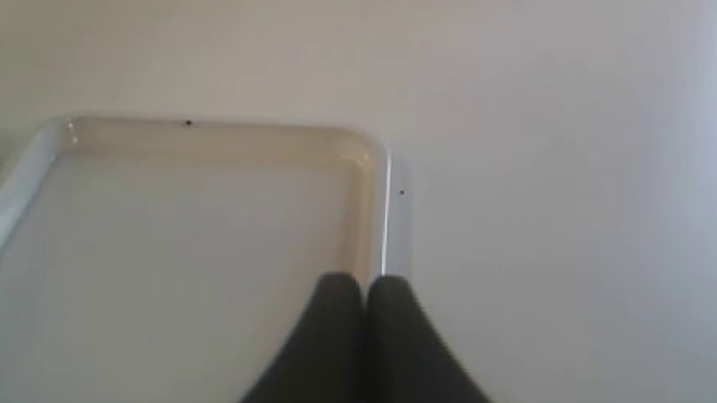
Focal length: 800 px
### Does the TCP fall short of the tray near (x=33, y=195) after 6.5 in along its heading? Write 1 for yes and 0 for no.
1

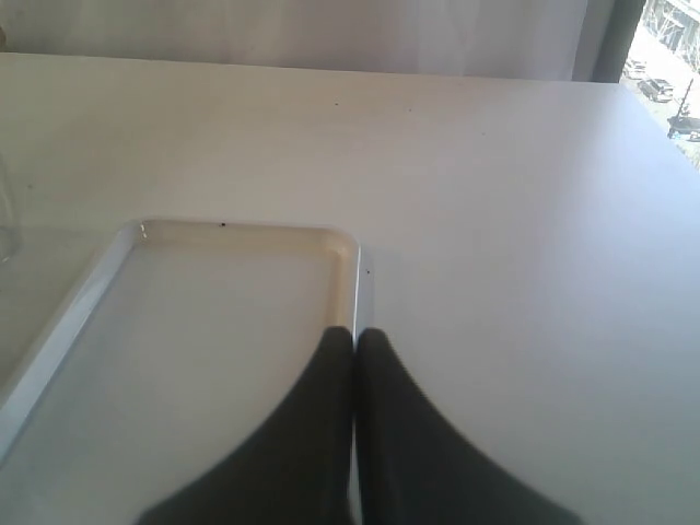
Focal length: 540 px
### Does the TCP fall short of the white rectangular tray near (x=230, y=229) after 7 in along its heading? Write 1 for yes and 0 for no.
1

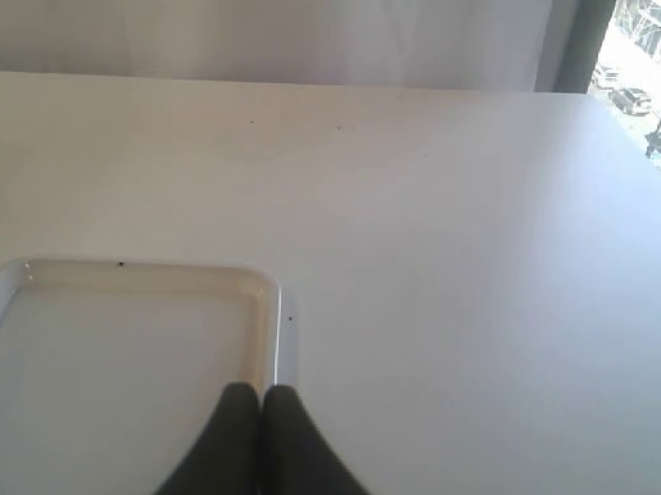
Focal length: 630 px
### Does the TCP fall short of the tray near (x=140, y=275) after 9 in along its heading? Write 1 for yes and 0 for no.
1

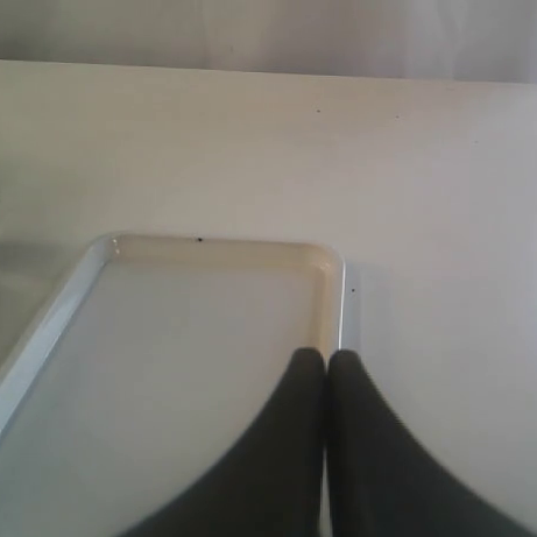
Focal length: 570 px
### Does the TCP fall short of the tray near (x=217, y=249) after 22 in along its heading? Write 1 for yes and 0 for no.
0

